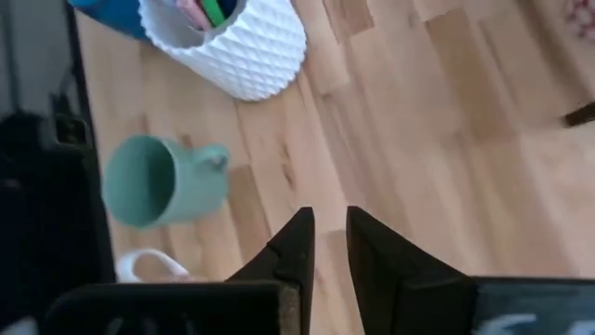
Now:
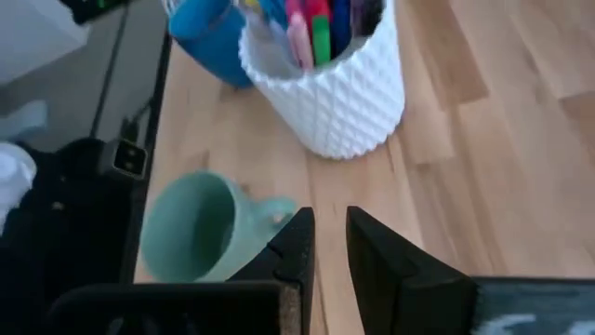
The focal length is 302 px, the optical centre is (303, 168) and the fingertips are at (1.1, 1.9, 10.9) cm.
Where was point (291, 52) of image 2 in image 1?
[188, 20]
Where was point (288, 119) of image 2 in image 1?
[204, 76]
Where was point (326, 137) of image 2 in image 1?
[241, 86]
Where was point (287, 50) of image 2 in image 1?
[185, 18]
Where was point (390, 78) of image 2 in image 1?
[279, 28]
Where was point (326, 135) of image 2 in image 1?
[240, 85]
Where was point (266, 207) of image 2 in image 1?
[205, 154]
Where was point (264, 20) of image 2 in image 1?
out of view
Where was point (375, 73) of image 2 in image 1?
[263, 27]
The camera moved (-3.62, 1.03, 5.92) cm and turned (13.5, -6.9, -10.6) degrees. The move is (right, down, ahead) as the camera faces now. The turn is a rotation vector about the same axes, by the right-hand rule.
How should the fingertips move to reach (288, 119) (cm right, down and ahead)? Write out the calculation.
In image 1: (204, 76)
Lens distortion: small
Without the rotation = (204, 76) rotated by (-13.5, 6.9, 10.6) degrees = (257, 139)
Parallax in x = 257 − 288 = -31 px
Pixels from centre = 257 − 303 = -46 px
Depth = (focal length × move right − pixels from centre × move ahead) ÷ parallax = (302 × (-3.62) − (-46) × 5.92) ÷ (-31) = (-1093.24 − (-272.32)) ÷ (-31) = -820.92 ÷ (-31) = 26.5 cm
Right of the camera = (x − centre x) × depth ÷ focal length = (288 − 303) × 26.5 ÷ 302 = -1.3 cm
Down from the camera = (y − centre y) × depth ÷ focal length = (119 − 168) × 26.5 ÷ 302 = -4.3 cm
From the fingertips = (right, down, depth) − fingertips = (-1.3, -4.3, 26.5) − (1.1, 1.9, 10.9) = (-2.4, -6.2, 15.6) cm
Between the fingers? no
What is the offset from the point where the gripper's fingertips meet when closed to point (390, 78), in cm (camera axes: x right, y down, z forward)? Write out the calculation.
In image 1: (279, 28)
Lens distortion: small
Without the rotation = (279, 28) rotated by (-13.5, 6.9, 10.6) degrees = (334, 108)
Parallax in x = 334 − 390 = -56 px
Pixels from centre = 334 − 303 = 31 px
Depth = (focal length × move right − pixels from centre × move ahead) ÷ parallax = (302 × (-3.62) − 31 × 5.92) ÷ (-56) = (-1093.24 − 183.52) ÷ (-56) = -1276.76 ÷ (-56) = 22.8 cm
Right of the camera = (x − centre x) × depth ÷ focal length = (390 − 303) × 22.8 ÷ 302 = 6.6 cm
Down from the camera = (y − centre y) × depth ÷ focal length = (78 − 168) × 22.8 ÷ 302 = -6.8 cm
From the fingertips = (right, down, depth) − fingertips = (6.6, -6.8, 22.8) − (1.1, 1.9, 10.9) = (5.5, -8.7, 11.9) cm
Between the fingers? no
